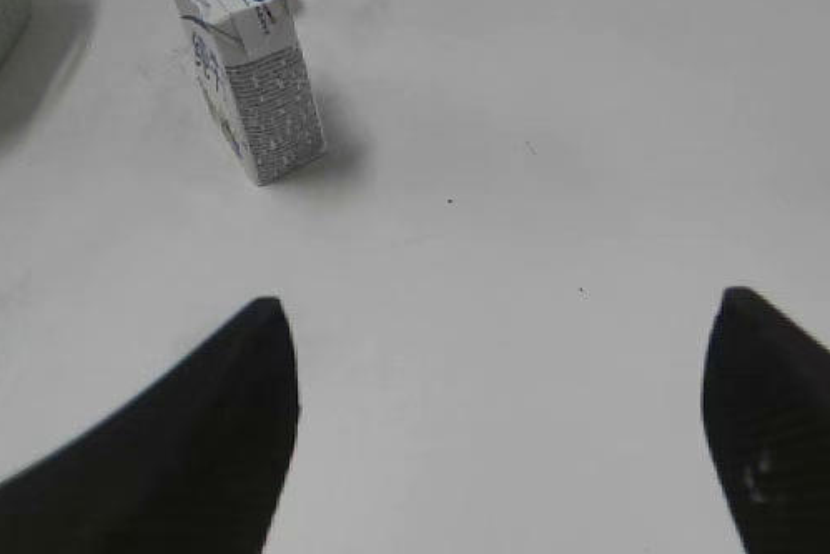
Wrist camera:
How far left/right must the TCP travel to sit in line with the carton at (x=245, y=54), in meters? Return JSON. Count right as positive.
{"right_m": -0.104}
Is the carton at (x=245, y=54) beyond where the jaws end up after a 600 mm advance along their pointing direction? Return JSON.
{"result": false}
